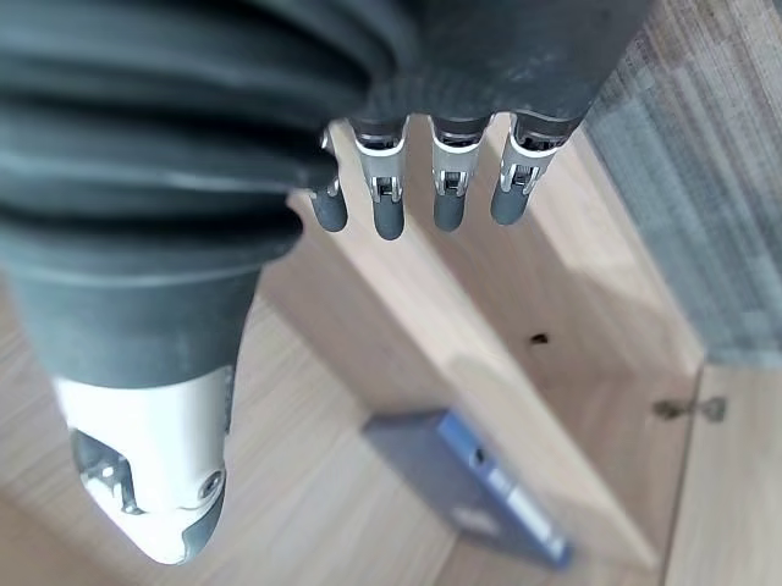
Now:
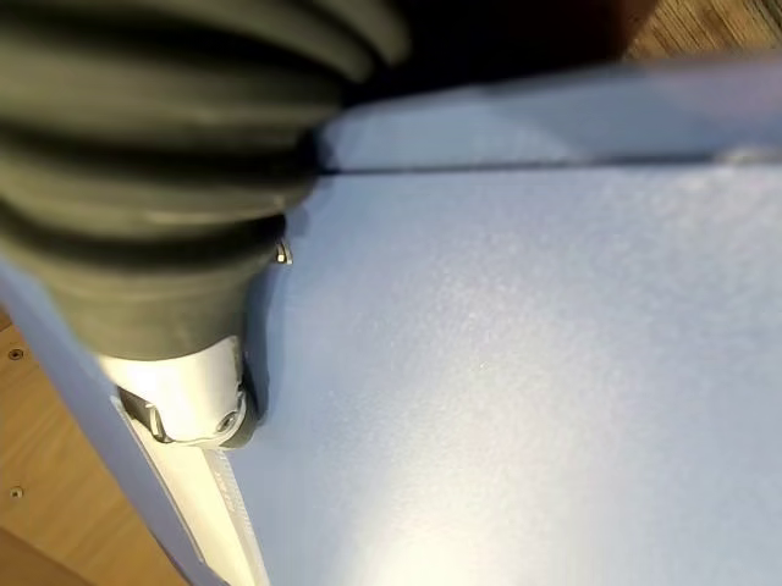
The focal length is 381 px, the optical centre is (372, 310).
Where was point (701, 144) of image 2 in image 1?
out of view
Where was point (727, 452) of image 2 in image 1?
out of view
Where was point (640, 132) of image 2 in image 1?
out of view
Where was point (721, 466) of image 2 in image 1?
out of view
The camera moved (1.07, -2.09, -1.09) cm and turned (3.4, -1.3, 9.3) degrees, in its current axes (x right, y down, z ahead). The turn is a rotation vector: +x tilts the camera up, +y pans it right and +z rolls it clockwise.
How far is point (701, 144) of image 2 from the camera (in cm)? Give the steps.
Match in image 1: out of view, so can't triangulate
Estimated depth ≈ 4.7 cm
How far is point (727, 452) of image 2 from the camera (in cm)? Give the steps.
Match in image 1: out of view, so can't triangulate
Estimated depth ≈ 6.2 cm
